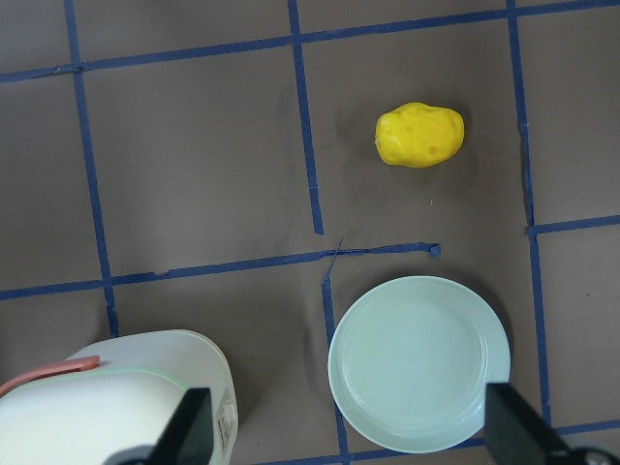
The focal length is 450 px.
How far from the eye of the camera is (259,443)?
52.2 cm

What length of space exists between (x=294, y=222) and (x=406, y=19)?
25.3 centimetres

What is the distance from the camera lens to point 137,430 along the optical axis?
33.3cm

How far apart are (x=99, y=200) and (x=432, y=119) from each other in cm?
37.1

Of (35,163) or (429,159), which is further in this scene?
(35,163)

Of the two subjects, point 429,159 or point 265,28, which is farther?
point 265,28

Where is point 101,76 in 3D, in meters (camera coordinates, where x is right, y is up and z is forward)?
(-0.236, 0.169, 0.490)

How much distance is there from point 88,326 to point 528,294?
0.504 metres

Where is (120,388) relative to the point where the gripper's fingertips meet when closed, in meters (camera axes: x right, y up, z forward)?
(-0.160, -0.062, 0.182)

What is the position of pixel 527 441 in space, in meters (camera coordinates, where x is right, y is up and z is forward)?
(0.056, -0.056, 0.117)

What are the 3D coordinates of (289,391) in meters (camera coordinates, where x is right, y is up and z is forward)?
(-0.031, -0.188, 0.518)

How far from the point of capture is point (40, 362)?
0.515 metres

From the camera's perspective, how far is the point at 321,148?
0.497 m

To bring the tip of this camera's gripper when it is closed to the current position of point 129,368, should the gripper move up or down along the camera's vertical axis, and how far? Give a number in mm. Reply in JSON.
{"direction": "down", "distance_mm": 52}

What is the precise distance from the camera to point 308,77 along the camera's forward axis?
49.2 cm

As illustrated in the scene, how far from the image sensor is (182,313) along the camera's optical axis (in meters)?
0.511

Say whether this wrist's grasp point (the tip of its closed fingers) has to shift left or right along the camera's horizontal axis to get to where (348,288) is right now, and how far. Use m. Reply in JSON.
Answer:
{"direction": "right", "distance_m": 0.026}

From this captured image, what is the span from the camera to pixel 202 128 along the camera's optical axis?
0.495 metres

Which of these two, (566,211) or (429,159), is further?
(566,211)

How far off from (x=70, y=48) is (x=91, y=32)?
0.098ft

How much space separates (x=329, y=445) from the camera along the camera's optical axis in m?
0.523

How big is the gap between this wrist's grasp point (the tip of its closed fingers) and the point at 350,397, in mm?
367

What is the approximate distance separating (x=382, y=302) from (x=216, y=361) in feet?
0.616

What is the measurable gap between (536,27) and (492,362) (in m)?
0.374

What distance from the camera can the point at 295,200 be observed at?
0.502 metres
